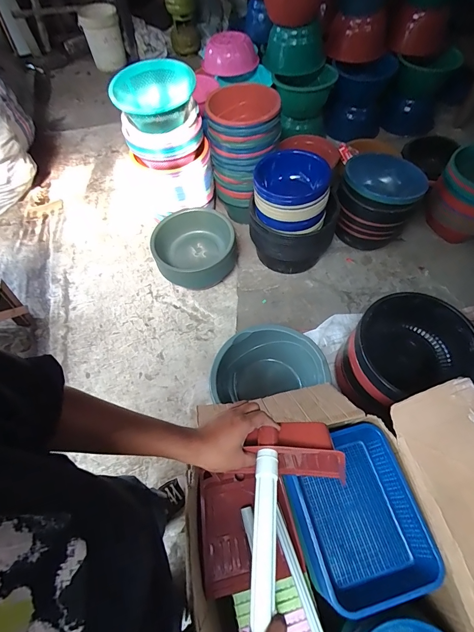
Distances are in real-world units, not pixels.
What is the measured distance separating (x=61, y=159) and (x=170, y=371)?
5.072 feet

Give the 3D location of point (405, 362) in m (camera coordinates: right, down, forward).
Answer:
(0.604, 0.167, 1.180)

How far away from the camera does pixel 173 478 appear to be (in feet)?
4.022

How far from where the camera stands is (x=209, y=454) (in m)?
0.462

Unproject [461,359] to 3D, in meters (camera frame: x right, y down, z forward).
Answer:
(0.722, 0.140, 1.061)

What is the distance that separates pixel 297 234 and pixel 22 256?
1407 millimetres

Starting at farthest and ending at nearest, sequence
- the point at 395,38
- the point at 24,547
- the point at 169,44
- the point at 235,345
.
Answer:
the point at 169,44 → the point at 395,38 → the point at 235,345 → the point at 24,547

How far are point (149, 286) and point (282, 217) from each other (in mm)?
722

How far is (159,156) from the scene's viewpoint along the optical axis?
129.8cm

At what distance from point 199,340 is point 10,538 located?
1.286 metres

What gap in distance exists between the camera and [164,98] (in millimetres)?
1165

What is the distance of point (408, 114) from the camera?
6.772 ft

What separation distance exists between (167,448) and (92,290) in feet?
4.510

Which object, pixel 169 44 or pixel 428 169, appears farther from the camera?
pixel 169 44

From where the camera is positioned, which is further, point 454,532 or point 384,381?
point 384,381

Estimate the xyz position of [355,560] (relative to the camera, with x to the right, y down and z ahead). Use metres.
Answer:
(0.280, 0.578, 0.780)

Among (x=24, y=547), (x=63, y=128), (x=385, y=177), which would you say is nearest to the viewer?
(x=24, y=547)

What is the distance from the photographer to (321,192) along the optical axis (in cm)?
130.7

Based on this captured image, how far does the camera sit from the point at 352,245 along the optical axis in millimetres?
1711

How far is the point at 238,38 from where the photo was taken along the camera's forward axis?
1700mm

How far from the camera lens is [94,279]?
1.666 metres

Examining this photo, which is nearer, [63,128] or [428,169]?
[428,169]

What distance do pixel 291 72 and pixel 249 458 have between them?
205.8cm
